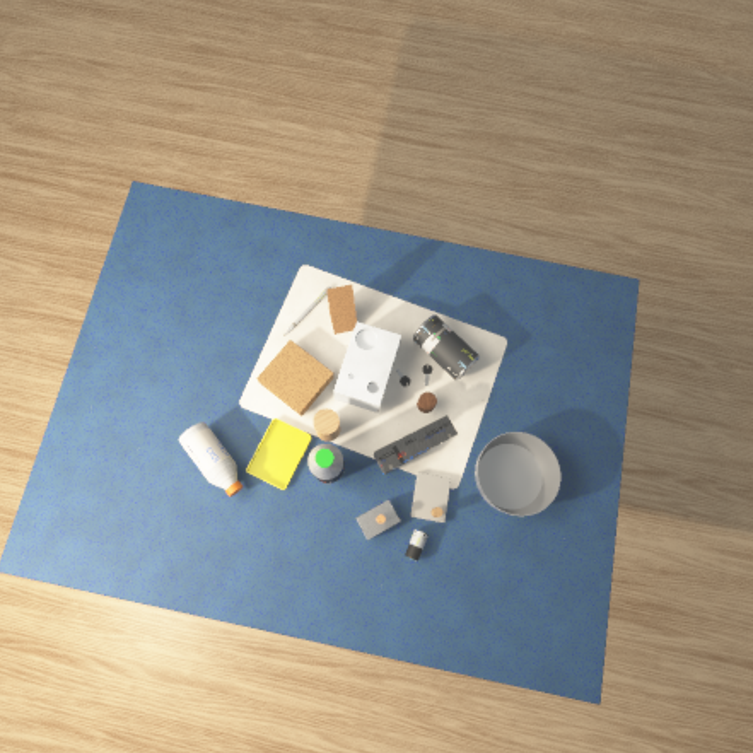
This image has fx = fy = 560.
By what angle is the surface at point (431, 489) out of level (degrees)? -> 0°
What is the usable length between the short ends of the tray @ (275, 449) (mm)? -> 110 millimeters
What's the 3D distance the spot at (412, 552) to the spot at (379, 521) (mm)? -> 84 millimeters
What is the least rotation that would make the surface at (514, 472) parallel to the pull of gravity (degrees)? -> 90°
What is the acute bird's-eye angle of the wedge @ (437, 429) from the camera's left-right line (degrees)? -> 29°
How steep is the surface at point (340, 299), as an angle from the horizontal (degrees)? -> 66°
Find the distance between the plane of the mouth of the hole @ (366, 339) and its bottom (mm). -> 9 millimeters
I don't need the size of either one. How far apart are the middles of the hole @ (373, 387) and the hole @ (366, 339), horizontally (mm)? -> 93 millimeters
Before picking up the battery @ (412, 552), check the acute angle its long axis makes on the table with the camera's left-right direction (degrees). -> 67°
